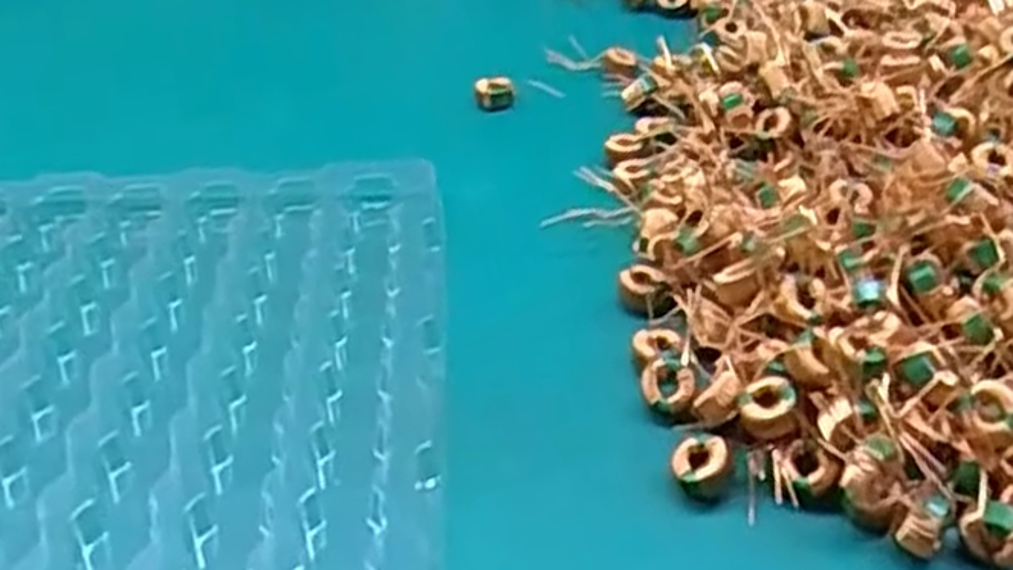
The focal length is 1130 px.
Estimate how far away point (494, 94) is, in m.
0.644
